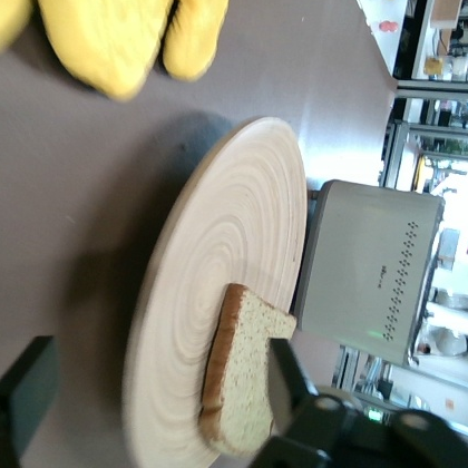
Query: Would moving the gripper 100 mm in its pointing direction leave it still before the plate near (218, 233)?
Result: Yes
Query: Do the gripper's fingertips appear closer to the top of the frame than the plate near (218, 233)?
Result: No
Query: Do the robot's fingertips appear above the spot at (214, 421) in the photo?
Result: Yes
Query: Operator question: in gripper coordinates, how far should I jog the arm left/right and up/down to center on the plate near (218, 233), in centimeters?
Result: Right: 3.2 cm, then up: 2.9 cm
